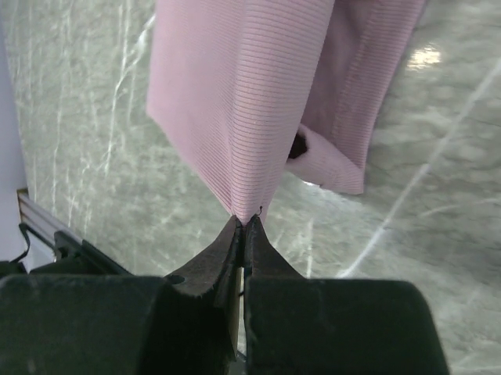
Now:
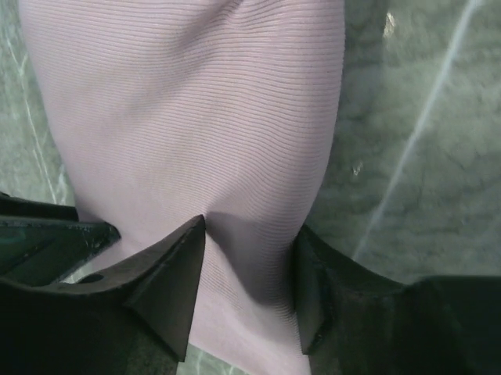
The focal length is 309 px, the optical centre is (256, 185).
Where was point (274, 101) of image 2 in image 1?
out of view
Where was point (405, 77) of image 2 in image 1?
out of view
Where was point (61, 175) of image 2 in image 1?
[144, 32]
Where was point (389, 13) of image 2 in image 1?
out of view
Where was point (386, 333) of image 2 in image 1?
on the gripper
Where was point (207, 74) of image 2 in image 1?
out of view
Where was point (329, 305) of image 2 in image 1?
on the gripper
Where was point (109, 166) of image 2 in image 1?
out of view
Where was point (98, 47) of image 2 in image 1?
out of view
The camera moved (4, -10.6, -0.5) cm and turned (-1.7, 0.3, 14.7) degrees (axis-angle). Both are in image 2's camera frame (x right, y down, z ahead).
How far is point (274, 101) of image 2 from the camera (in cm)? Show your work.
Match in image 1: out of view, so can't triangulate
Depth ~ 10.5 cm
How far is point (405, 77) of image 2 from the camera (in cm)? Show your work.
Match in image 1: out of view, so can't triangulate
Depth ~ 10.3 cm
